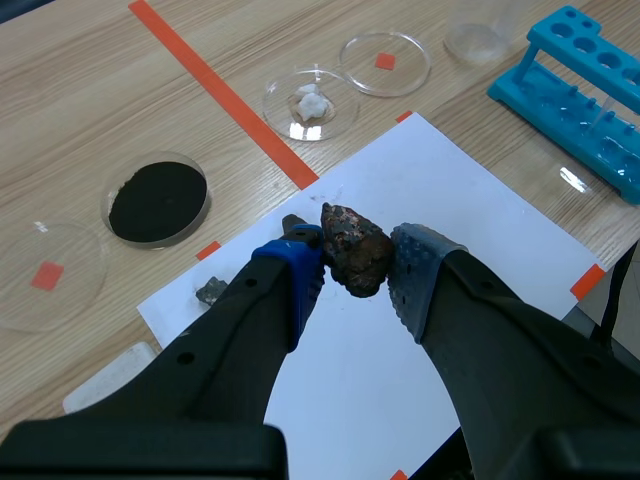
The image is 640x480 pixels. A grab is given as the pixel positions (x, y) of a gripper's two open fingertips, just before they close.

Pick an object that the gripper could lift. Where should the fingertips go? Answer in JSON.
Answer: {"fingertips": [[291, 79], [331, 134]]}

